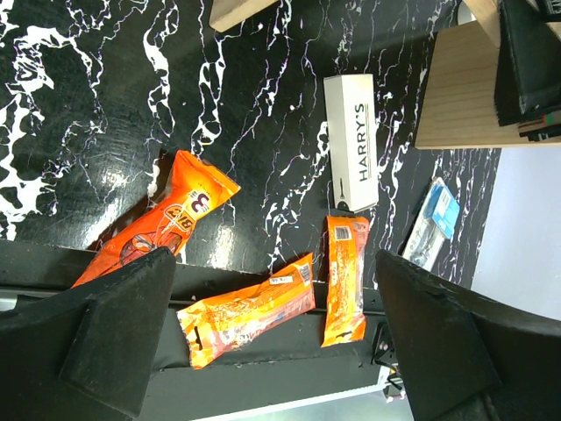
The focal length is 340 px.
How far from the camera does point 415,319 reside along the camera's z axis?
0.109 meters

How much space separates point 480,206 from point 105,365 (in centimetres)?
83.9

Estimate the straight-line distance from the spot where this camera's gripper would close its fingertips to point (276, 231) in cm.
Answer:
25.5

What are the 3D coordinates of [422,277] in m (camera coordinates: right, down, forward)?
(0.045, 0.020, 0.109)

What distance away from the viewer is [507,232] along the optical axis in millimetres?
795

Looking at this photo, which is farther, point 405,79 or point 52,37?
point 405,79

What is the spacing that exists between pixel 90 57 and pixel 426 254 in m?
0.577

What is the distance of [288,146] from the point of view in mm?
399

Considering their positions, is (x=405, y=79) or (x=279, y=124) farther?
(x=405, y=79)

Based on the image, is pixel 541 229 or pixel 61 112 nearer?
pixel 61 112

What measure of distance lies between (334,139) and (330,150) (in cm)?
1.6

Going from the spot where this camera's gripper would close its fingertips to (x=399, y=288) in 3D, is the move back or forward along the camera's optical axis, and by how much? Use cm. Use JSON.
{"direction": "back", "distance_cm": 2.5}

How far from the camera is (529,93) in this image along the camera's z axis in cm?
22.6

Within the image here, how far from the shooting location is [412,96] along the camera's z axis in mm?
544

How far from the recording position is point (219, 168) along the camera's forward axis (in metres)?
0.347

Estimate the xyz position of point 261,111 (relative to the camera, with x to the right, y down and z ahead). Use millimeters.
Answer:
(-22, -111, 371)

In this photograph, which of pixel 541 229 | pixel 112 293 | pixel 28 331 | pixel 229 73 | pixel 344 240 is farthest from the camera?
pixel 541 229

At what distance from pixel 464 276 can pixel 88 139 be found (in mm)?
764

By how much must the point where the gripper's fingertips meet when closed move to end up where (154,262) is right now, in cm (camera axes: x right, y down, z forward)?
(-4.4, -0.2, -2.6)

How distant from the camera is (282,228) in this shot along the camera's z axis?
0.409m

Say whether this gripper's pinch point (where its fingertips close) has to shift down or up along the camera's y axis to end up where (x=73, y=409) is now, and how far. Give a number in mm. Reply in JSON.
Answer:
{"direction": "down", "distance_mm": 25}

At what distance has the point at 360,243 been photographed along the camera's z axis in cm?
46.7

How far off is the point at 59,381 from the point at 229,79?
0.321 metres

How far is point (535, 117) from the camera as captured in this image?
0.732 feet

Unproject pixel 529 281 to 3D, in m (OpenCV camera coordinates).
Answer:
(0.548, 0.151, 0.748)

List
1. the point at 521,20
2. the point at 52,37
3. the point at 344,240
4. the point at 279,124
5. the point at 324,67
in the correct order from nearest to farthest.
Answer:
the point at 521,20 → the point at 52,37 → the point at 279,124 → the point at 324,67 → the point at 344,240

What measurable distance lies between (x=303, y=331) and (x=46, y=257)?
0.307 metres
